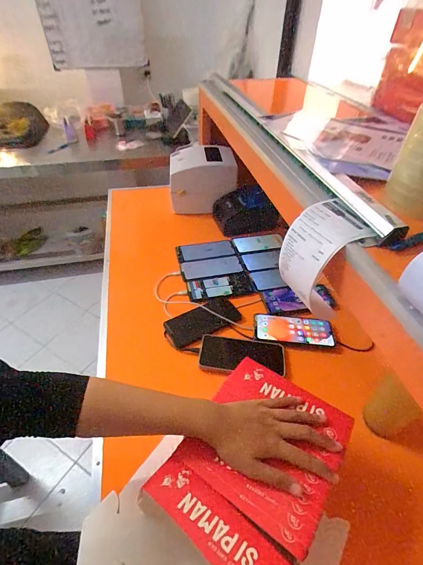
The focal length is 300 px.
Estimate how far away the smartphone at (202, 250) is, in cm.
88.0
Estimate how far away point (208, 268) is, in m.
0.821
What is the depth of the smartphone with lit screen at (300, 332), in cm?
67.2
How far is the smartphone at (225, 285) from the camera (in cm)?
76.8
